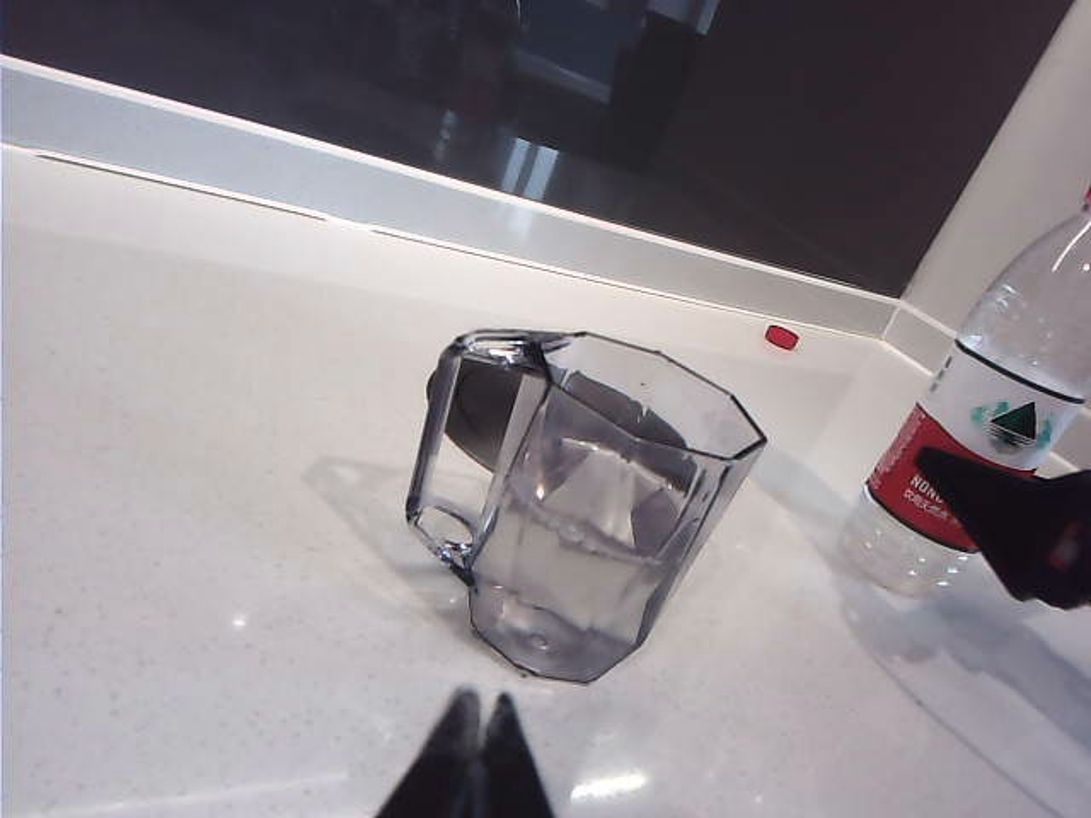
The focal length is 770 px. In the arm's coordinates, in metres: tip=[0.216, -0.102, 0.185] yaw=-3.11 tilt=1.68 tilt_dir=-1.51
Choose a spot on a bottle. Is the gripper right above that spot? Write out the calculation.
Bottle: at (1010, 387)
Where the gripper would land: below the picture
Gap right in the picture ≈ 0.225 m
Gap up in the picture ≈ 0.267 m
Picture right, in the arm's axes = (cos(yaw), sin(yaw)) = (cos(-3.11), sin(-3.11)) = (-1.000, -0.032)
Picture up, in the arm's axes = (-sin(yaw), cos(yaw)) = (0.032, -1.000)
Move = gap right * picture right + gap up * picture up = 0.225 * (-1.000, -0.032) + 0.267 * (0.032, -1.000) = (-0.216, -0.274) m
Target = tip + move = (0.216, -0.102) + (-0.216, -0.274) = (0.000, -0.376) m
Distance to move = sqrt((-0.216)^2 + (-0.274)^2) = 0.349 m
Lined up (within 0.02 m)? 0.349 >= 0.02, so no
